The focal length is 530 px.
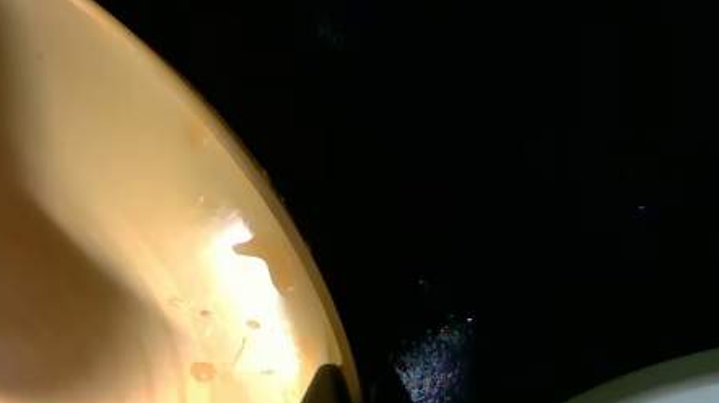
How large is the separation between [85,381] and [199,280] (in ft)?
0.137

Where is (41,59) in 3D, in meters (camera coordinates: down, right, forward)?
(-0.024, -0.055, 0.089)

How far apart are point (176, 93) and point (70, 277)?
0.046 metres

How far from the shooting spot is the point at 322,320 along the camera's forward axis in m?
0.095

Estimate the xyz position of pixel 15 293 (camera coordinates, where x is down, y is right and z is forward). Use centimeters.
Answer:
(1.9, -7.2, 10.7)

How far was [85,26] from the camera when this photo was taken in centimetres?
8.5

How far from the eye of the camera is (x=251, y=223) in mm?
92

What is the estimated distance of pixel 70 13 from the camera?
0.085m

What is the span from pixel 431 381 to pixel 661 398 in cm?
4.2

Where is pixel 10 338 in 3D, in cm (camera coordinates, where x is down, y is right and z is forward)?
(3.0, -7.6, 11.1)

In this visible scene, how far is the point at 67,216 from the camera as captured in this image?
98mm

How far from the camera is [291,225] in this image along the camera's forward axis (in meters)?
0.092

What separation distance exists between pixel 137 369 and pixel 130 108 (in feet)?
0.181

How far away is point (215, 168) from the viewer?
3.51 inches

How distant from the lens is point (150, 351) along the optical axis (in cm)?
10.5

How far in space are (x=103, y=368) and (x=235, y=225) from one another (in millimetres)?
49

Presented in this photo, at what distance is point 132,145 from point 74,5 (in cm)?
2.4

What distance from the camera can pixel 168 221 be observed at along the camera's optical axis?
0.094 m
